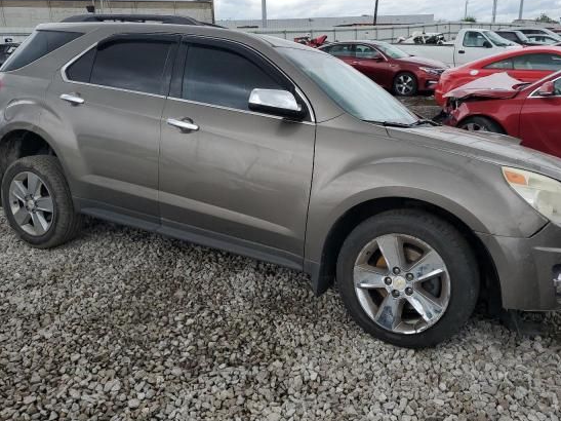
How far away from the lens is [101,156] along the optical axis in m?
3.44

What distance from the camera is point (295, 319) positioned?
121 inches

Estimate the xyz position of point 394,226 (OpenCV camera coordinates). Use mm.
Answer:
(603, 84, 2588)

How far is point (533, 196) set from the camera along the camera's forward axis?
2429 mm

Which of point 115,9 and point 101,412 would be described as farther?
point 115,9

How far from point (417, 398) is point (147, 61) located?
2683 millimetres

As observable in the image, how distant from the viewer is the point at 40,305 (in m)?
3.18

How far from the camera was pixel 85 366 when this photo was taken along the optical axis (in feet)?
8.51

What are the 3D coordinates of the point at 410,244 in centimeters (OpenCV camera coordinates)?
(70, 18, 263)

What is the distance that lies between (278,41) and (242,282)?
169 cm

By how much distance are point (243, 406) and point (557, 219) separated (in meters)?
1.79

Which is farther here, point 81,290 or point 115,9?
point 115,9

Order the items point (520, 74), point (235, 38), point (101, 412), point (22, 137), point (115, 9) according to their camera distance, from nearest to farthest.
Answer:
point (101, 412), point (235, 38), point (22, 137), point (520, 74), point (115, 9)

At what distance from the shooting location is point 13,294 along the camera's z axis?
333cm

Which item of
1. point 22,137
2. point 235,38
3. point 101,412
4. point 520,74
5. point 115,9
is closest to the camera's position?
point 101,412

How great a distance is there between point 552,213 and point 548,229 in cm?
12

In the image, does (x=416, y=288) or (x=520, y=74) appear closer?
(x=416, y=288)

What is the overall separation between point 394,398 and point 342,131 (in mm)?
1423

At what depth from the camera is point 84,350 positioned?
273 centimetres

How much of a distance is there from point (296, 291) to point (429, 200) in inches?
50.2

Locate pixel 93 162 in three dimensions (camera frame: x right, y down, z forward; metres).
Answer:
(-1.31, -0.34, 3.49)

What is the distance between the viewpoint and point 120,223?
11.7 ft

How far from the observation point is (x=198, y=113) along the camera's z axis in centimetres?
310
